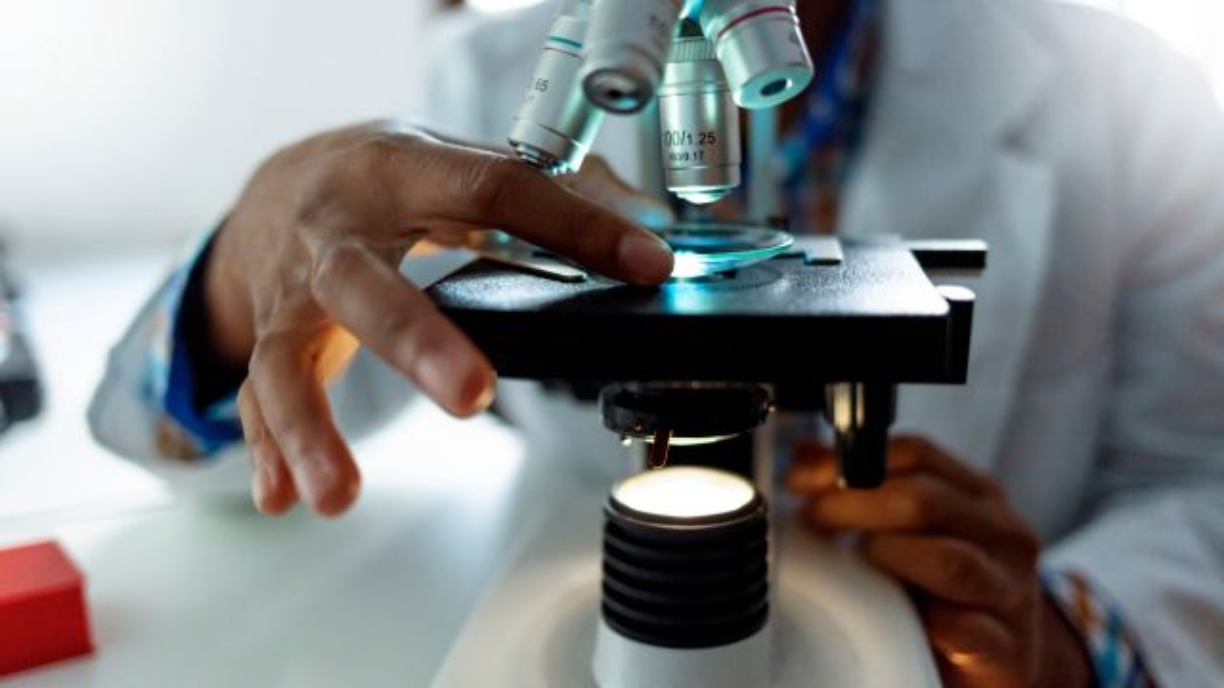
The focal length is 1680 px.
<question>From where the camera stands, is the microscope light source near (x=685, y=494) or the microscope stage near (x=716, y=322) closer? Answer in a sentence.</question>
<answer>Out of the microscope light source near (x=685, y=494) and the microscope stage near (x=716, y=322), closest to the camera is the microscope stage.</answer>
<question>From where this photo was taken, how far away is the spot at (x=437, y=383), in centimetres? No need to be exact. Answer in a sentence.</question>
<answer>Measured from the camera, the spot at (x=437, y=383) is 41 centimetres away.</answer>
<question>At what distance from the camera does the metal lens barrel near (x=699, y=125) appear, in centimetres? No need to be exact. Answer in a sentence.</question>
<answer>The metal lens barrel near (x=699, y=125) sits 43 centimetres from the camera.</answer>
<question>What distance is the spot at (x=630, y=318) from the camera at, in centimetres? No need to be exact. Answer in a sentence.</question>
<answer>The camera sees the spot at (x=630, y=318) at a depth of 41 centimetres.</answer>
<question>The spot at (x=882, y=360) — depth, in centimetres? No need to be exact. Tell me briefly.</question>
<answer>The spot at (x=882, y=360) is at a depth of 41 centimetres.</answer>
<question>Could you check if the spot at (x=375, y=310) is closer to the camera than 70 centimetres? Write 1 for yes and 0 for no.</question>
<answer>1</answer>
